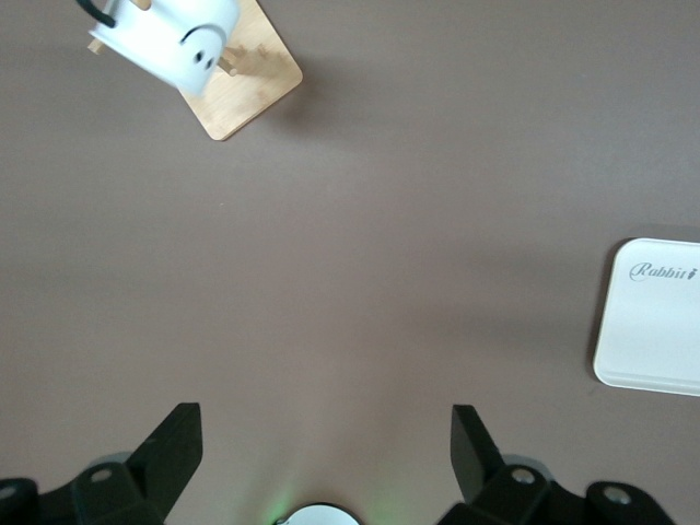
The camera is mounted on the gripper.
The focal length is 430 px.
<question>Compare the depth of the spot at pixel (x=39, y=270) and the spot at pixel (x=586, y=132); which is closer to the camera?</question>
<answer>The spot at pixel (x=586, y=132)</answer>
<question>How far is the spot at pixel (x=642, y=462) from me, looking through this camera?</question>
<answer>649 millimeters</answer>
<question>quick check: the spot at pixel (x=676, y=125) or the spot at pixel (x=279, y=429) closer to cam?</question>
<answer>The spot at pixel (x=676, y=125)</answer>
